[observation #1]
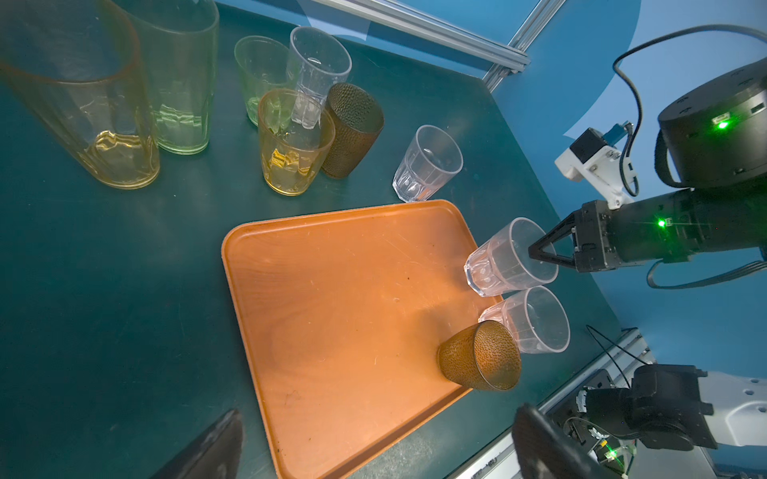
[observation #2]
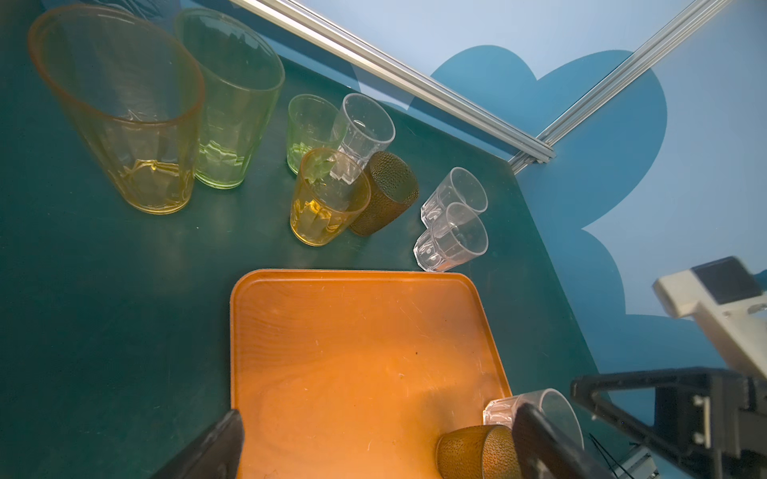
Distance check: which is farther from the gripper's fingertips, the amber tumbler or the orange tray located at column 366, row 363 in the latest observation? the amber tumbler
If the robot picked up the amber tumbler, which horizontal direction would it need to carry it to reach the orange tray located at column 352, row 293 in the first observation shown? left
